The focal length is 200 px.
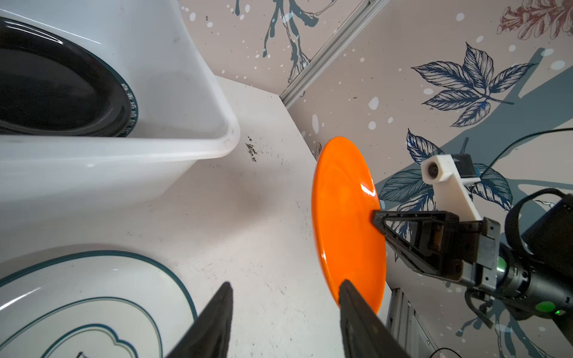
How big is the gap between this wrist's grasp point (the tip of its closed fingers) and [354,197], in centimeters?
15.0

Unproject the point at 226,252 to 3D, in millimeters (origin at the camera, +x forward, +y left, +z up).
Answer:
(296, 86, -107)

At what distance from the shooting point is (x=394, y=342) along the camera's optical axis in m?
0.061

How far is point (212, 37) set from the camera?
1.477 ft

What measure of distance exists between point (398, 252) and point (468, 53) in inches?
20.72

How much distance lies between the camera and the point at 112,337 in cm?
17.8

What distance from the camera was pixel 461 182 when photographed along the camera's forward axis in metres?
0.240

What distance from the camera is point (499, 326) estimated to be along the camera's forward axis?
1.689ft

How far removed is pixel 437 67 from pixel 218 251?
0.645m

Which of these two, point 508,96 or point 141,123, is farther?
point 508,96

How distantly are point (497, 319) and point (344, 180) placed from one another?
66.8cm

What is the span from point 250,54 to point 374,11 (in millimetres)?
377

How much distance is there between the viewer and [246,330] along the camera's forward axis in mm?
262

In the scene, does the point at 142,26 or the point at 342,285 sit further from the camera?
the point at 142,26

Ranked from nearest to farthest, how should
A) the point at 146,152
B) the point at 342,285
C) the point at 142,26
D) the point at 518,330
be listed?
the point at 342,285 < the point at 146,152 < the point at 142,26 < the point at 518,330

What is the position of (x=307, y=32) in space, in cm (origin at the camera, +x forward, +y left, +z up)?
(57.8, -6.3, 38.2)

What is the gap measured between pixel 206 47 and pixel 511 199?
0.778 meters

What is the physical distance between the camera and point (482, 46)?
46.3cm

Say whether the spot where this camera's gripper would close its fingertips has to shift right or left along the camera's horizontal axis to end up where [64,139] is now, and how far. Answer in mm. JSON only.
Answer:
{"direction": "left", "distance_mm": 115}

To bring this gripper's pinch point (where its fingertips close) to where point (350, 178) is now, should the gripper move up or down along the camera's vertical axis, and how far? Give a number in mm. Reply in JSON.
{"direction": "up", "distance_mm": 47}

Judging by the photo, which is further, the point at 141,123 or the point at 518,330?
the point at 518,330

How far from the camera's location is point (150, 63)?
0.913 ft

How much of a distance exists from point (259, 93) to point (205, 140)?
50.7cm

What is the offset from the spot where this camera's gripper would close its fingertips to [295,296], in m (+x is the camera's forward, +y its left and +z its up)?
(0.249, -0.017, -0.144)

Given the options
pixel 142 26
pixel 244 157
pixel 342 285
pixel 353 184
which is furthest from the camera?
pixel 244 157

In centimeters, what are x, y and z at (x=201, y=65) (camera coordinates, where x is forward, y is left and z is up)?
(22.7, 9.5, 11.5)

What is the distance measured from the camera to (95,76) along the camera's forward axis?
25.7 cm
